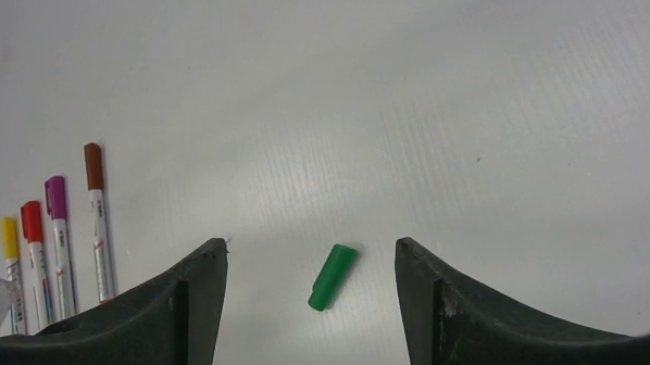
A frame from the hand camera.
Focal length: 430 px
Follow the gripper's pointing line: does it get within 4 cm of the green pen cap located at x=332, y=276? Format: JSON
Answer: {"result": false}
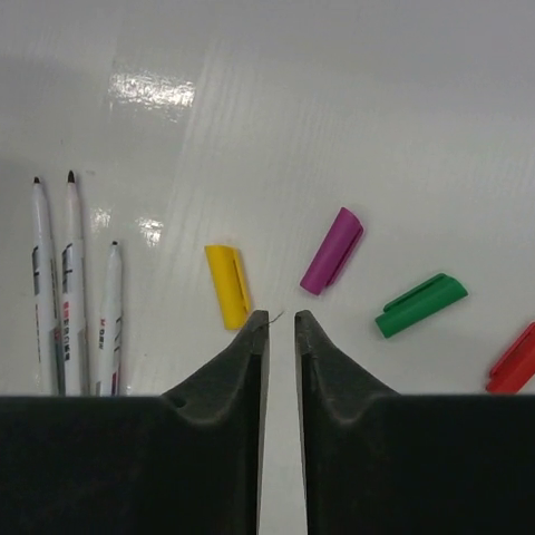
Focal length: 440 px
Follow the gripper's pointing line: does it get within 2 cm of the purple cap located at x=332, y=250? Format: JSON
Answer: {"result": false}
